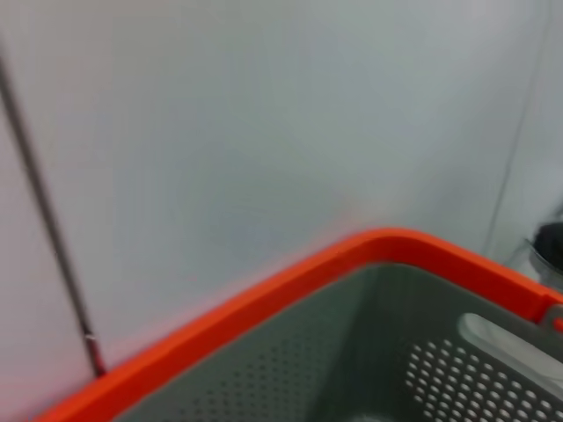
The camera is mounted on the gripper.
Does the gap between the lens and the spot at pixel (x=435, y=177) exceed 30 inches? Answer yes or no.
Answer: no
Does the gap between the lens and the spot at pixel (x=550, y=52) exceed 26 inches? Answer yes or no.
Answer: no
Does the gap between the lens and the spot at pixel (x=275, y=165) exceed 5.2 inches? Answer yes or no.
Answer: yes
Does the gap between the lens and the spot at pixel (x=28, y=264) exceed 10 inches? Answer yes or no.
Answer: no
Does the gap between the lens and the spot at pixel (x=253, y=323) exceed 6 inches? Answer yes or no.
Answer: yes
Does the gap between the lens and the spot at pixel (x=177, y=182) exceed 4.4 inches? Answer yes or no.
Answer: yes
